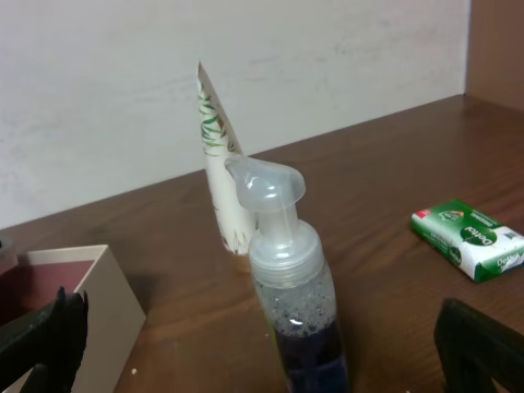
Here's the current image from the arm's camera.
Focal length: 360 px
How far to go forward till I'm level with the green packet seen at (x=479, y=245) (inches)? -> 7.3 inches or so.
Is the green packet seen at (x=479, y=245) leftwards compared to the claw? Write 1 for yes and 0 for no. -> 0
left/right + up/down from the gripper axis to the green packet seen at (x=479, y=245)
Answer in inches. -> It's 7.3 inches right and 3.6 inches down.
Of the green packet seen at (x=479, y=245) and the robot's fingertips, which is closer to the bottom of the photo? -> The robot's fingertips are nearer the bottom of the photo than the green packet seen at (x=479, y=245).
